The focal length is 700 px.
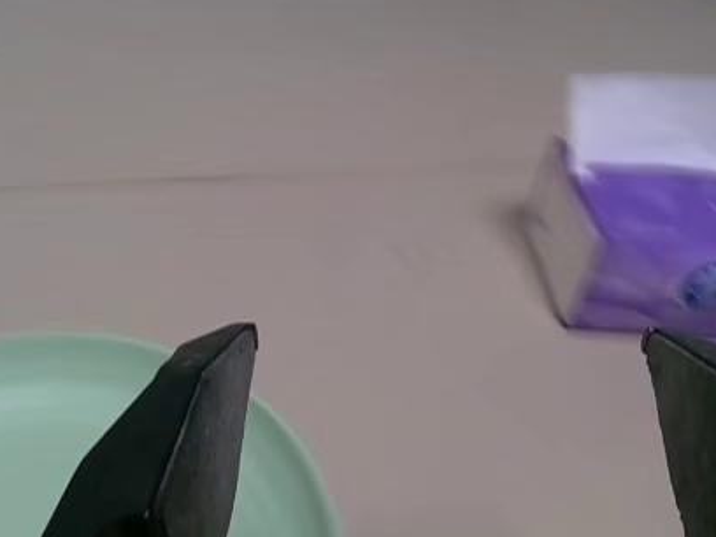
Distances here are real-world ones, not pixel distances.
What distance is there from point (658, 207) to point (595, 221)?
34 millimetres

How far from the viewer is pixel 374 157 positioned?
1.499 feet

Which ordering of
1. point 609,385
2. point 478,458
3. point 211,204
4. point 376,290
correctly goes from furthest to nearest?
point 211,204
point 376,290
point 609,385
point 478,458

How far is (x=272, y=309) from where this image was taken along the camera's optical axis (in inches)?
12.78

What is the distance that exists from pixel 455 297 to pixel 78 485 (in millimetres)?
281

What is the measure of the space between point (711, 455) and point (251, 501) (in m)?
0.158

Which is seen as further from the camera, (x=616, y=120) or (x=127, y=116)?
(x=127, y=116)

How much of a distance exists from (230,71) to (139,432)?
1.616ft

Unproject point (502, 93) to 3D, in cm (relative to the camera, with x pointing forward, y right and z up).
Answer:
(57.7, 12.2, 14.7)

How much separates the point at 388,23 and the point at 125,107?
317 mm

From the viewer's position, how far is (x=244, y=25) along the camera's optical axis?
2.066ft

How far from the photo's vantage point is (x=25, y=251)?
0.338 m

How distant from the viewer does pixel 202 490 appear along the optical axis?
92mm

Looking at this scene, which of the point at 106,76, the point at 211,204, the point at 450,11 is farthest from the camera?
the point at 450,11

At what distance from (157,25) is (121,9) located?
4.7cm

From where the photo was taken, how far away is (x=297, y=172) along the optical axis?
0.428m

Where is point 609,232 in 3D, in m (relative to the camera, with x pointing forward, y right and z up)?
(0.307, 0.114, 0.016)

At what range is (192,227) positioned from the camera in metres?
0.370

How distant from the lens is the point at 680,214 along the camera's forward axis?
32.1 cm

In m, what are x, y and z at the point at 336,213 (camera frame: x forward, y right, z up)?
(0.397, -0.012, 0.032)

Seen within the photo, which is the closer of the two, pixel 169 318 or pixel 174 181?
pixel 169 318

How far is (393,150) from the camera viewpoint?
1.534 ft

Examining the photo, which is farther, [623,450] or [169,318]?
[169,318]
